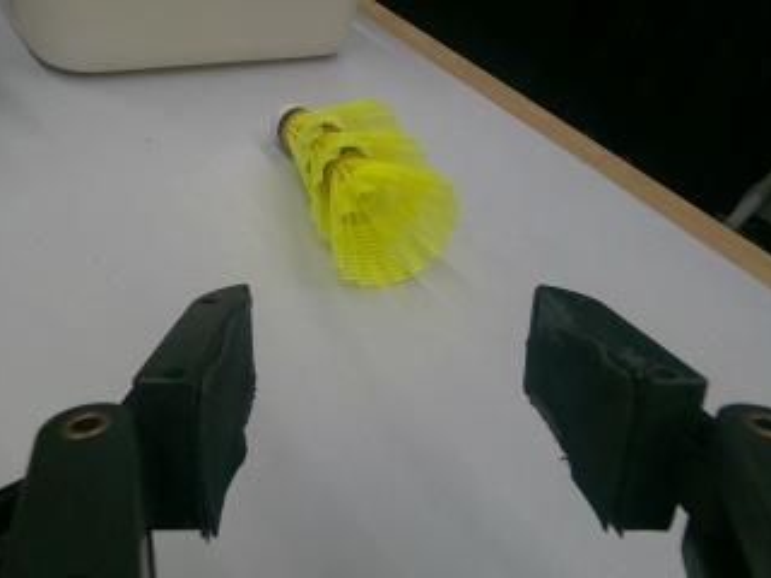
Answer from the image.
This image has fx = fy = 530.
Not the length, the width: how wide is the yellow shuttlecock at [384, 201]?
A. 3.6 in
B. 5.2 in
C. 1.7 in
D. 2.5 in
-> D
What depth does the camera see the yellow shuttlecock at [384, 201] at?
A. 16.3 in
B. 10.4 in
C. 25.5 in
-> B
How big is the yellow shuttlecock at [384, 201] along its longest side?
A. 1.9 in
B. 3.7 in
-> B
